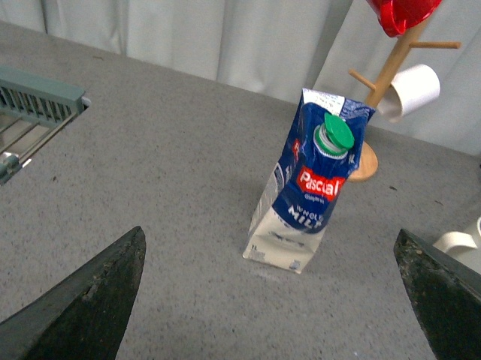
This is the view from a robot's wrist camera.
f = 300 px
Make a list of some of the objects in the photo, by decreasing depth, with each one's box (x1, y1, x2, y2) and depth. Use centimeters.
1. gray dish rack: [0, 66, 86, 185]; 54.9 cm
2. wooden mug tree: [349, 20, 461, 182]; 51.8 cm
3. white mug: [377, 64, 440, 123]; 43.1 cm
4. white mug: [433, 217, 481, 274]; 34.3 cm
5. blue milk carton: [243, 88, 375, 273]; 23.5 cm

